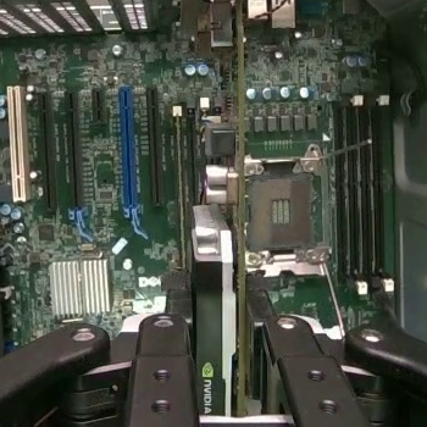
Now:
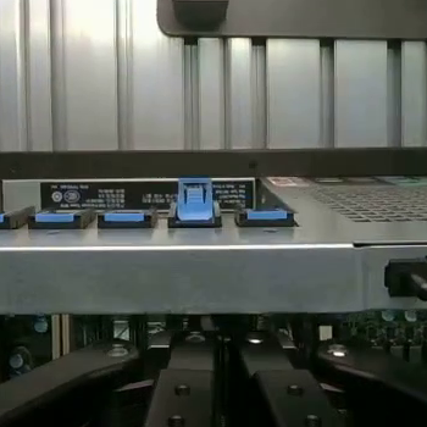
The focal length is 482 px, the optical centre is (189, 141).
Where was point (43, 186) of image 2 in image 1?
out of view
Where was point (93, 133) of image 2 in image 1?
out of view
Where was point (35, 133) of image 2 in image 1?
out of view
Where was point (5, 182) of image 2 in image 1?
out of view
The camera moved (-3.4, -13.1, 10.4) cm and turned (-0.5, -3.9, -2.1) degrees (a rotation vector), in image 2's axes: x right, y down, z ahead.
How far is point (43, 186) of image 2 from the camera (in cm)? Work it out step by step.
Match in image 1: out of view, so can't triangulate
Depth ≈ 27.1 cm
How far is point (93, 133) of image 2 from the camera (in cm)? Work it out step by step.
Match in image 1: out of view, so can't triangulate
Depth ≈ 28.0 cm
